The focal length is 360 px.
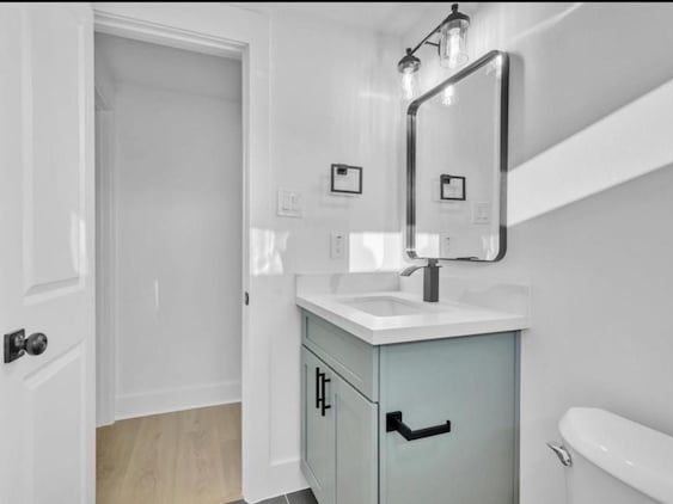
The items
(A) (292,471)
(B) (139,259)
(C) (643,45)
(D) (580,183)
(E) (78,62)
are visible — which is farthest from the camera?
(B) (139,259)

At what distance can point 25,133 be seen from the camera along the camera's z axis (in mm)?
386

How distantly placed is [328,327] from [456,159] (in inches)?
29.9

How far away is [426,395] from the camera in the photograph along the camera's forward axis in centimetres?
95

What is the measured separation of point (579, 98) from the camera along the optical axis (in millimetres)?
903

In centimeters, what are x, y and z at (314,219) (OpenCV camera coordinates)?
(-9, -14, 148)

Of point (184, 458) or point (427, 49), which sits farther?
point (184, 458)

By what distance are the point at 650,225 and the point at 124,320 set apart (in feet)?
7.43

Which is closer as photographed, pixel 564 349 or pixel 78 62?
pixel 78 62

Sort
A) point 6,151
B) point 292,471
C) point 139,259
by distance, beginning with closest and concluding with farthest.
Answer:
point 6,151
point 292,471
point 139,259

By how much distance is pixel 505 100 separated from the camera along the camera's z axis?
3.64 ft

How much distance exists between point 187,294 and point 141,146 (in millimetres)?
1184

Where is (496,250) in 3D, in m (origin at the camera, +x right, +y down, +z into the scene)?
(0.51, -0.01, 1.15)

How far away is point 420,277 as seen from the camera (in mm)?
1514

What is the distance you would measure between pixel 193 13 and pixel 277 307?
120cm

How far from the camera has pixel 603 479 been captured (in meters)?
0.65

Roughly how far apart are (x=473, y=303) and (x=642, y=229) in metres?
0.54

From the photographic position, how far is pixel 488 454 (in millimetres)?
1027

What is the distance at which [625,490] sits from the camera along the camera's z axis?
2.00ft

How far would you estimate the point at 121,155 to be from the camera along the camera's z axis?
81cm

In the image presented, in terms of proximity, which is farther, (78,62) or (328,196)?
(328,196)

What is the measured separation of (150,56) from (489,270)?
1096mm

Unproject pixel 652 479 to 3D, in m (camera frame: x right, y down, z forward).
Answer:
(0.50, 0.36, 0.59)
